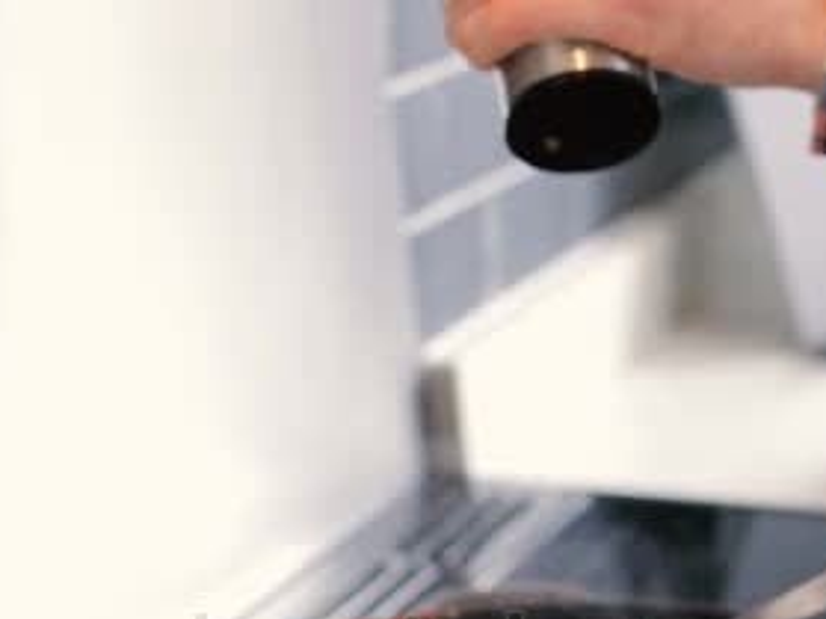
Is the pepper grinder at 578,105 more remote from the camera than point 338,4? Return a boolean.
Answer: false
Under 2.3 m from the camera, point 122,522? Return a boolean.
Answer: true
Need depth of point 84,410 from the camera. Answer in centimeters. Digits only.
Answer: 128.3
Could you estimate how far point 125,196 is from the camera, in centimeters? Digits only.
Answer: 128.7
